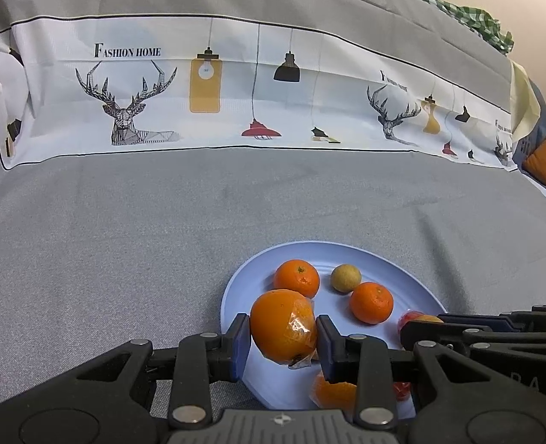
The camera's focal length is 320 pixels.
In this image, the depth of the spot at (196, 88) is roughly 56.4 centimeters.
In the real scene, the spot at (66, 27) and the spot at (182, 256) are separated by 48.5 centimeters, point to point.
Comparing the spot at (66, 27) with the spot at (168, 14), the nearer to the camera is the spot at (66, 27).
